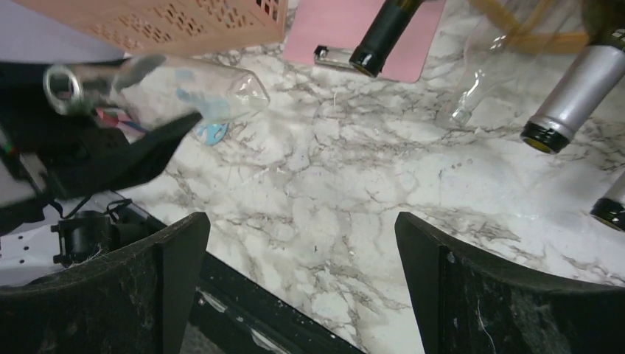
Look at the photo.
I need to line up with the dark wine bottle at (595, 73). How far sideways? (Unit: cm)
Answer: Right by 18.5 cm.
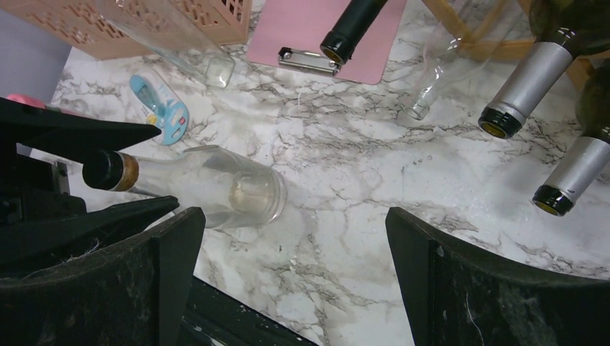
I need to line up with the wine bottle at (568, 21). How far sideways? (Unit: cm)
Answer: Right by 19.0 cm.
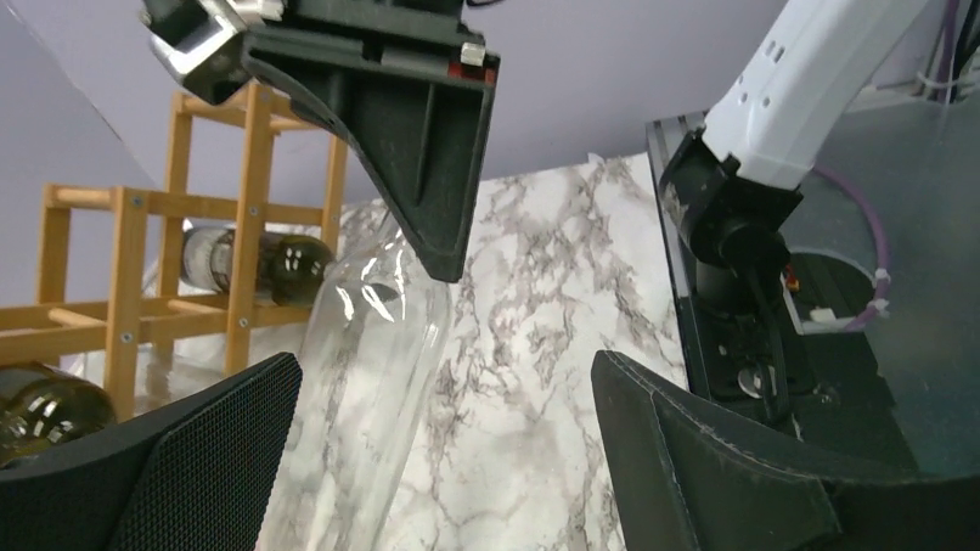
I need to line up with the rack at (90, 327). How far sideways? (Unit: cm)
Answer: Left by 27.1 cm.
